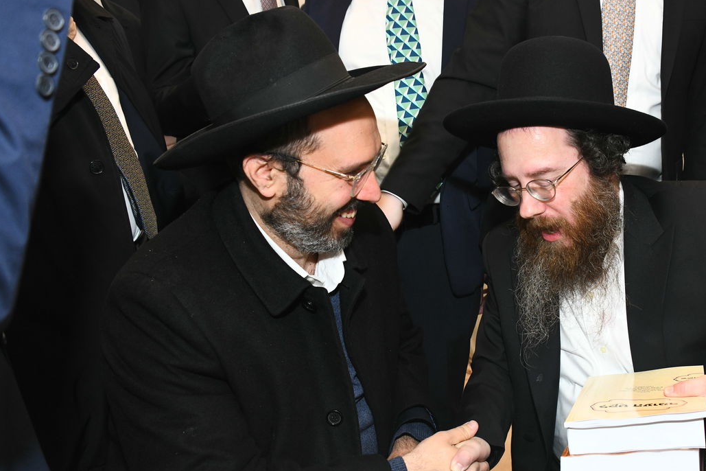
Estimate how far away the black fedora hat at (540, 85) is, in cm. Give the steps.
Opposite edges: (443, 123), (666, 127)
Real size ≈ 37.1 cm
Size in the image = √((666 - 443)² + (127 - 123)²) = 223 px
Focal length ≈ 750 px
Distance from the camera = focal length × real size / size in the image = 750 × 37.1 / 223 = 124.8 cm
